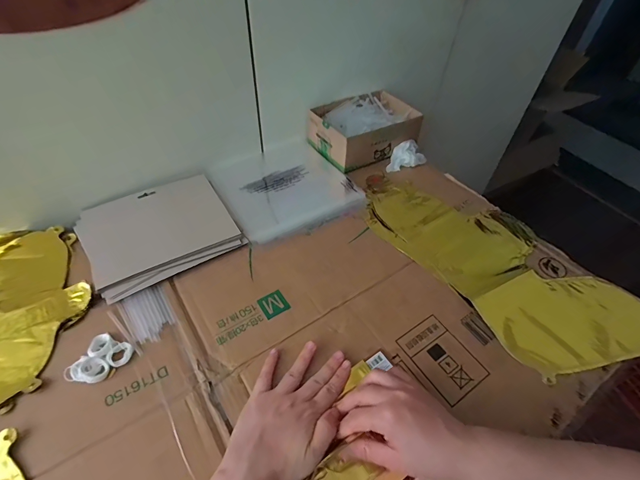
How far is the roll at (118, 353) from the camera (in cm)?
38.0
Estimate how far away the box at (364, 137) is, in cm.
66.0
